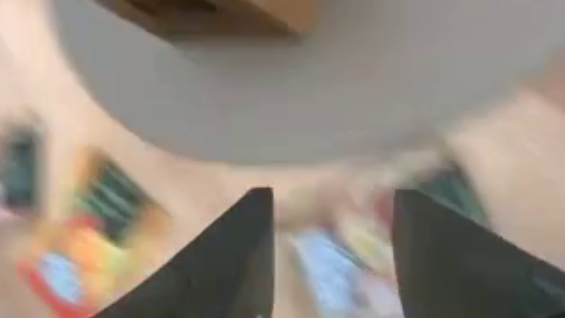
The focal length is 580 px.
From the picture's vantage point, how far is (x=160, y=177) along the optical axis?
0.911ft

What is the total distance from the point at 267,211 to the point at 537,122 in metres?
0.14

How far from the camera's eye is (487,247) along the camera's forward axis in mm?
80

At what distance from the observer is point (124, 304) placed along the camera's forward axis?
6.5 cm

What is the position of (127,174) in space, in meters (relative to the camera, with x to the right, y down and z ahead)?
(-0.077, 0.007, 0.288)

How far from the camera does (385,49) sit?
9.10 inches

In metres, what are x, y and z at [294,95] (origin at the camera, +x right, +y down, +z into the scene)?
(0.005, -0.028, 0.249)

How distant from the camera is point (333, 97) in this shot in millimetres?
239

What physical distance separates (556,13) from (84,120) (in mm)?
235

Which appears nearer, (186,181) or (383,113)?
(383,113)

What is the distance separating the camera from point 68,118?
1.049 ft

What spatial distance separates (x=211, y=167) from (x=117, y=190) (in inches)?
2.22

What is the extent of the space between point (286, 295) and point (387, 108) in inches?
3.29

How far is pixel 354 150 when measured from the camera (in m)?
0.23

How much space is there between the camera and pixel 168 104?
0.931ft

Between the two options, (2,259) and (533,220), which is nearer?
(533,220)

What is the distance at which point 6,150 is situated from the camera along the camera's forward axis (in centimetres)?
34.0

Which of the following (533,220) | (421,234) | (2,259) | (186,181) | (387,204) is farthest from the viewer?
(2,259)

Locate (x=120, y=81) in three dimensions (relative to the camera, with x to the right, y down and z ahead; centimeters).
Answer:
(-8.6, -4.2, 30.5)

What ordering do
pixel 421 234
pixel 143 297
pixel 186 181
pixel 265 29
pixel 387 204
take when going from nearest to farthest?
pixel 143 297
pixel 421 234
pixel 387 204
pixel 265 29
pixel 186 181

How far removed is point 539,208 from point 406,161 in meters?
0.05
